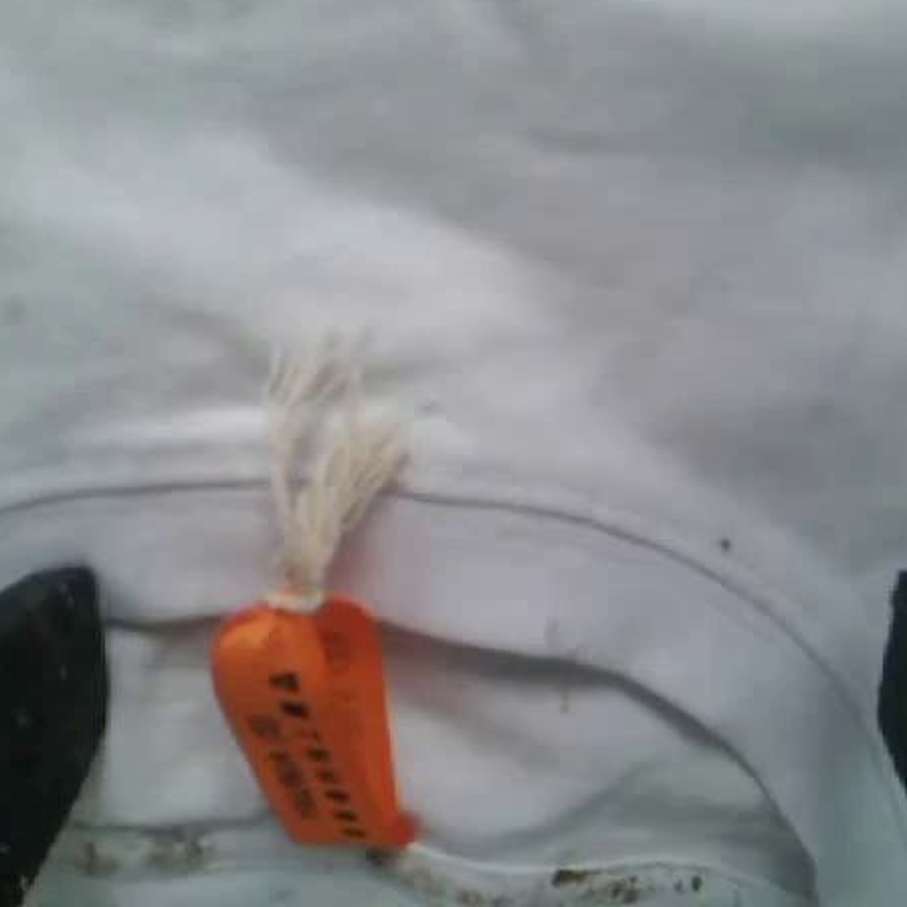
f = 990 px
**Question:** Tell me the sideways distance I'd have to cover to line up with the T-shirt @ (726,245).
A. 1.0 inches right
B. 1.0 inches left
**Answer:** A

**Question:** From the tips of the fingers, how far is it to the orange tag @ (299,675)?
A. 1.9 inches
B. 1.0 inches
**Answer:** B

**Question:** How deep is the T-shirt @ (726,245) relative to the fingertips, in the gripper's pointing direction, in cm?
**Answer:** 1.6 centimeters

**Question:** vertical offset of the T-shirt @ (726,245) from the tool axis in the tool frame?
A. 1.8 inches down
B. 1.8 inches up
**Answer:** B

